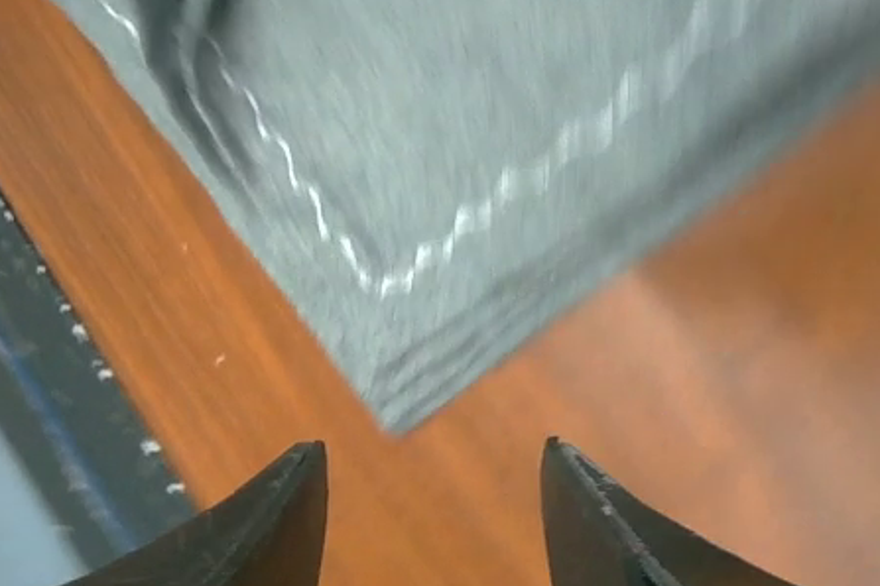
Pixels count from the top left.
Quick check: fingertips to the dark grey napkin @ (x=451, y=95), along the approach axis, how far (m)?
0.131
